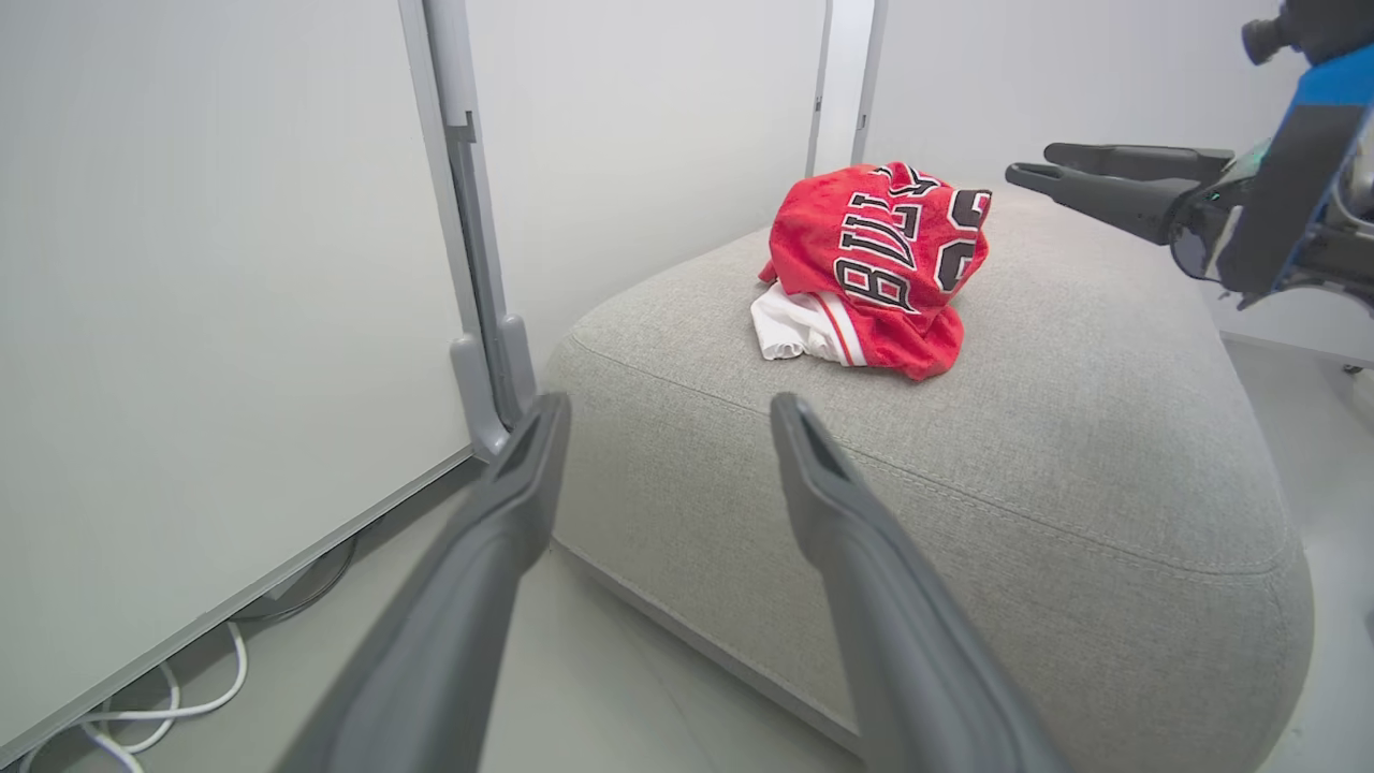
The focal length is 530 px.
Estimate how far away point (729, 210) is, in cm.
118.3
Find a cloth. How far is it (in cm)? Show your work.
Position in the image: (875, 243)
Opposite edges: (770, 234), (959, 287)
Size in the image = sqrt((959 - 770)^2 + (287 - 234)^2) = 196 px
Actual size: about 14.3 cm
Depth = focal length * actual size / size in the image = 530 * 14.3 / 196 = 38.7 cm
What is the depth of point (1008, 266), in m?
0.527
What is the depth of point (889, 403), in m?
0.344
